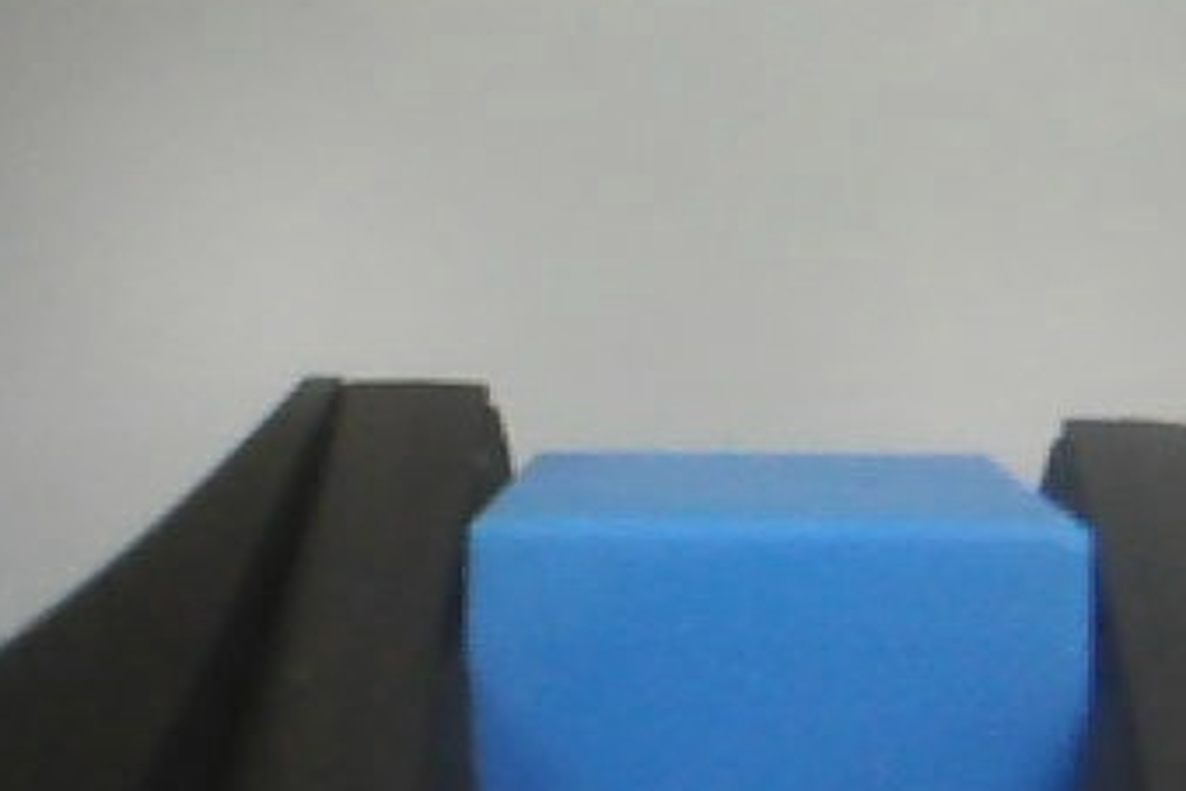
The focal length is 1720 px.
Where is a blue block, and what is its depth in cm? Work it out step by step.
Location: (778, 687)
Opposite edges: (481, 763), (1075, 763)
Span in pixels = 1075 - 481 = 594 px
True span ≈ 3.1 cm
Depth = focal length · true span / span in pixels = 1720 · 3.1 / 594 = 9.0 cm
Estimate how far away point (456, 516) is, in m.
0.10
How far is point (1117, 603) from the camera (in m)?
0.09
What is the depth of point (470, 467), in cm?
9.9
